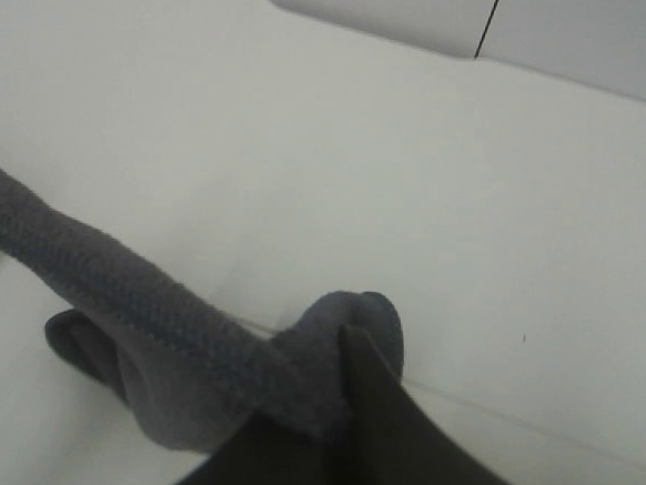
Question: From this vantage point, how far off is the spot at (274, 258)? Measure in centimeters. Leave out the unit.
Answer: 63.4

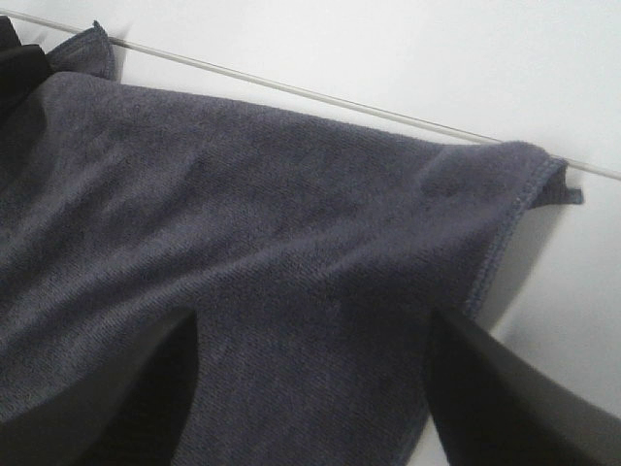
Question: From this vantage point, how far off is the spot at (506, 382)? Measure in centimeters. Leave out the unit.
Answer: 8.3

